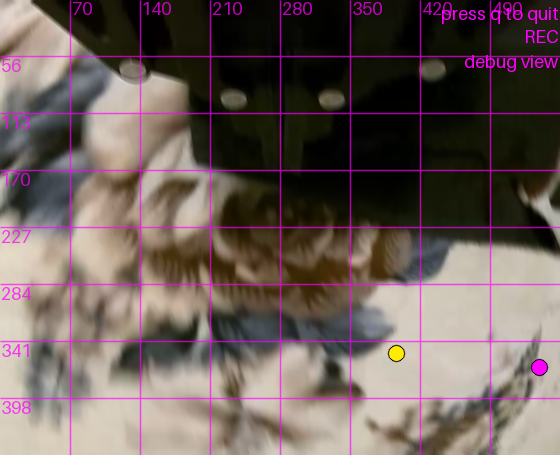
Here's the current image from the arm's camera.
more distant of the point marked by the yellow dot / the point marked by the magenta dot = The point marked by the magenta dot.
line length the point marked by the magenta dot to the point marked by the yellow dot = 27 centimeters.
